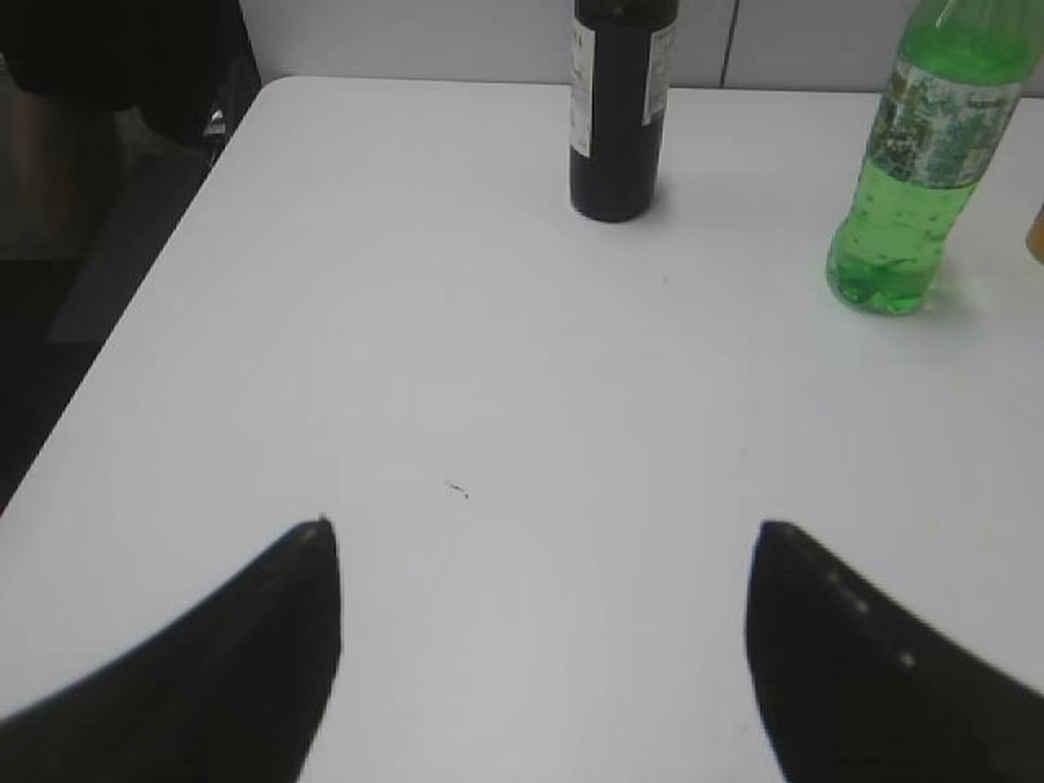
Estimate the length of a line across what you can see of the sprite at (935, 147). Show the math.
Physical size ≈ 5.7 cm
Edge pixels: (875, 119), (986, 172)
Size in pixels = sqrt((986 - 875)^2 + (172 - 119)^2) = 123 px
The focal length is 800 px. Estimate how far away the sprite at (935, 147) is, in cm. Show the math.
Distance from the camera = focal length * physical size / size in pixels = 800 * 5.7 / 123 = 37.1 cm
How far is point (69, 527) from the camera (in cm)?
36.3
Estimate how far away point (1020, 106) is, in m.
0.66
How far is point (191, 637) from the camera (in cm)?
8.4
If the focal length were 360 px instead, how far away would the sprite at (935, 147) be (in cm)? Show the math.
Distance from the camera = focal length * physical size / size in pixels = 360 * 5.7 / 123 = 16.7 cm
